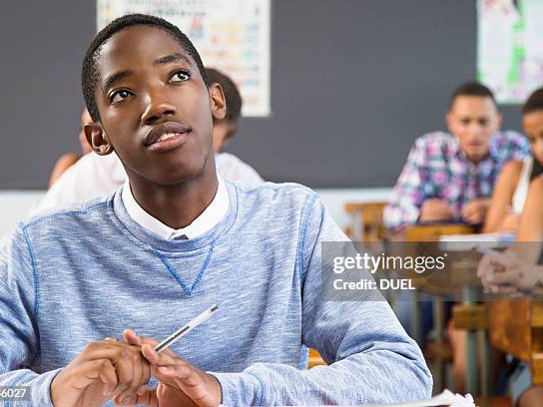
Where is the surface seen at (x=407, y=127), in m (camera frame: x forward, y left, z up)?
(5.30, -0.74, 0.41)

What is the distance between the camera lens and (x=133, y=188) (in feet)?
3.82

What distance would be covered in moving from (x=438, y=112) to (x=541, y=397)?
3.10m

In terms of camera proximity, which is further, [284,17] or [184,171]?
[284,17]

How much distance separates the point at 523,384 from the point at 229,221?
1.92 meters

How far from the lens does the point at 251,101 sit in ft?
17.0

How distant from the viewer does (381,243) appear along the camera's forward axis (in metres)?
1.31

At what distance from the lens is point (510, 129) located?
17.7ft

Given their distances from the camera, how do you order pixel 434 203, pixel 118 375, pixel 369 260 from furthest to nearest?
pixel 434 203 > pixel 369 260 > pixel 118 375

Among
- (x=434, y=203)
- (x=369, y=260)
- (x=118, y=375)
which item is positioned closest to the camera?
(x=118, y=375)

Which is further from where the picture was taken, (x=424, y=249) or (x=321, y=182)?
(x=321, y=182)

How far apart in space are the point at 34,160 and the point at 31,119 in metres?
0.21

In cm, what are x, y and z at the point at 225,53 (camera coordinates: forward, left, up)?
(522, 25, 80)

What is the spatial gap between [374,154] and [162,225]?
4192 millimetres

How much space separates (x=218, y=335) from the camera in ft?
3.75

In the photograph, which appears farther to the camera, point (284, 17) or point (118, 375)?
point (284, 17)

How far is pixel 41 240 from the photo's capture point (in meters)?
1.17

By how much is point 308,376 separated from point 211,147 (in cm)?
29

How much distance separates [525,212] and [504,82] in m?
2.56

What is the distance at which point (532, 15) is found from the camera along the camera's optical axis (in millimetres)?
5441

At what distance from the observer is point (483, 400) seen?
4.28ft

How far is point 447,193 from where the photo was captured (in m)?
4.71

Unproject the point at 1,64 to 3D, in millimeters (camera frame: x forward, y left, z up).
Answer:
(4903, 1353, 698)
